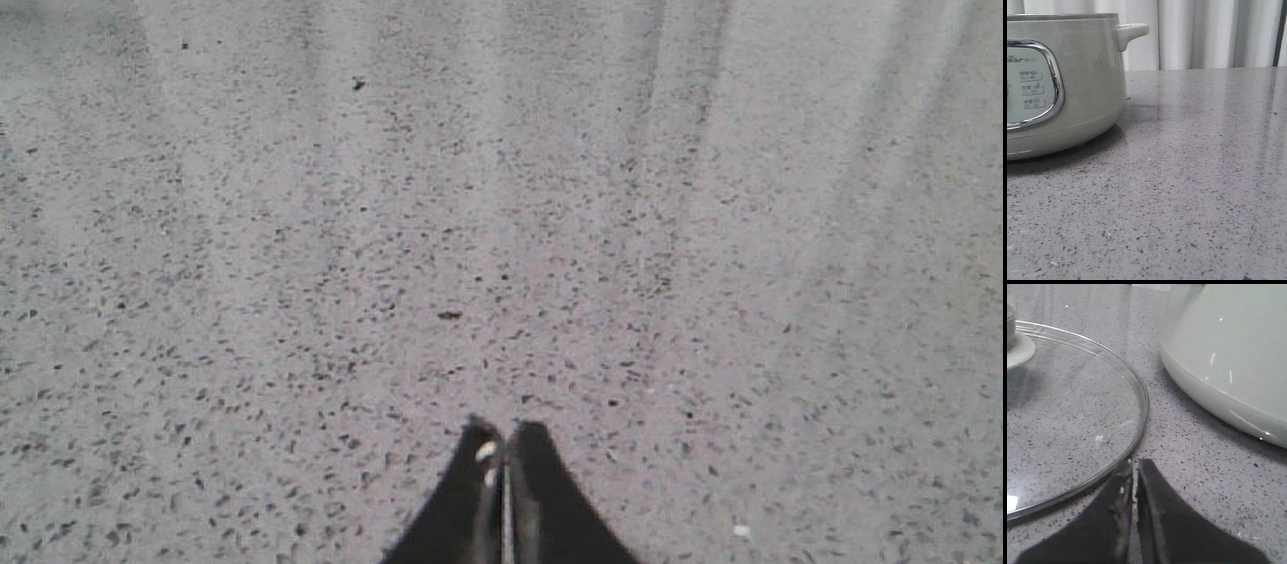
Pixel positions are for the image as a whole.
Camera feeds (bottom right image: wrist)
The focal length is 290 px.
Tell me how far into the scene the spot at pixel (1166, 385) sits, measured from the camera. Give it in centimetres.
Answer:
approximately 27.8cm
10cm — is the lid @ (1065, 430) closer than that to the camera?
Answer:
nope
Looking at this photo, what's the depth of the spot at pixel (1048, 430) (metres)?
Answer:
approximately 0.196m
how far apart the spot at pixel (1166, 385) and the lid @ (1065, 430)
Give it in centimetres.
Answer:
approximately 11.7cm
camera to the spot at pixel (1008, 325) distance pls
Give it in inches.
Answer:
approximately 7.3in
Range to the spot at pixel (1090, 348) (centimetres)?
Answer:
approximately 31.6cm
